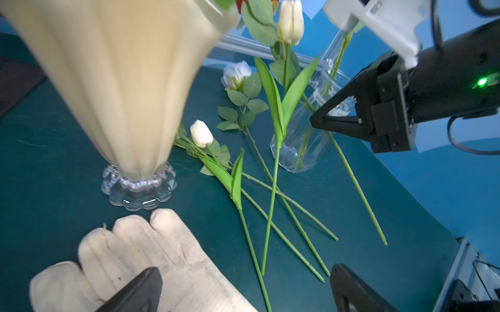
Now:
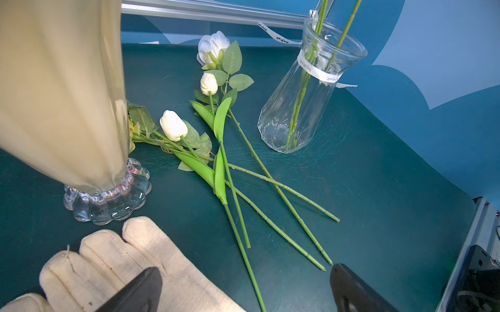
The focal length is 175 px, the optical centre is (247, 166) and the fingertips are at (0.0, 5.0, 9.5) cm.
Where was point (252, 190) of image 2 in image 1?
[262, 201]
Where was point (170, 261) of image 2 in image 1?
[190, 252]
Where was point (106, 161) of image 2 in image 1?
[158, 152]
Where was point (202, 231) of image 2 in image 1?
[218, 230]
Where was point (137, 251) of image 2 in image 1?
[162, 239]
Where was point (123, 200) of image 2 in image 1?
[153, 192]
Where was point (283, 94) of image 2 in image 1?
[297, 121]
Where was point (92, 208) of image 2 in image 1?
[128, 195]
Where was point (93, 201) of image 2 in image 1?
[131, 188]
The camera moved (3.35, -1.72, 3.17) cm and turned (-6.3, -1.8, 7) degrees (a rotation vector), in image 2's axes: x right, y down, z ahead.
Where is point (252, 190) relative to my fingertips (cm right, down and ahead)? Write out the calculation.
In image 1: (262, 201)
Lens distortion: small
Corrected for the turn = (262, 201) rotated by (6.3, 1.8, -7) degrees = (270, 179)
Shift in x = 270 - 252 = 18 px
Pixels from centre = 270 - 247 = 23 px
Depth = (focal length * move right - pixels from centre * move ahead) / shift = (175 * 3.35 - 23 * 3.17) / 18 = (586.25 - 72.91) / 18 = 513.34 / 18 = 28.5 cm
Right of the camera = (x - centre x) * depth / focal length = (252 - 247) * 28.5 / 175 = 0.8 cm
Down from the camera = (y - centre y) * depth / focal length = (190 - 166) * 28.5 / 175 = 3.9 cm
Offset = (right, down, depth) - fingertips = (0.8, 3.9, 28.5) - (0.0, 5.0, 9.5) = (0.8, -1.1, 19.0) cm
Would the fingertips close on that exact spot? no
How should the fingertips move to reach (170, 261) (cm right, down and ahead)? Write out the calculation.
In image 1: (190, 252)
Lens distortion: small
Corrected for the turn = (190, 252) rotated by (6.3, 1.8, -7) degrees = (208, 234)
Shift in x = 208 - 170 = 38 px
Pixels from centre = 208 - 247 = -39 px
Depth = (focal length * move right - pixels from centre * move ahead) / shift = (175 * 3.35 - (-39) * 3.17) / 38 = (586.25 - (-123.63)) / 38 = 709.88 / 38 = 18.7 cm
Right of the camera ~ -8.2 cm
Down from the camera ~ 9.5 cm
Offset = (right, down, depth) - fingertips = (-8.2, 9.5, 18.7) - (0.0, 5.0, 9.5) = (-8.2, 4.5, 9.2) cm
Would the fingertips close on that exact spot? no
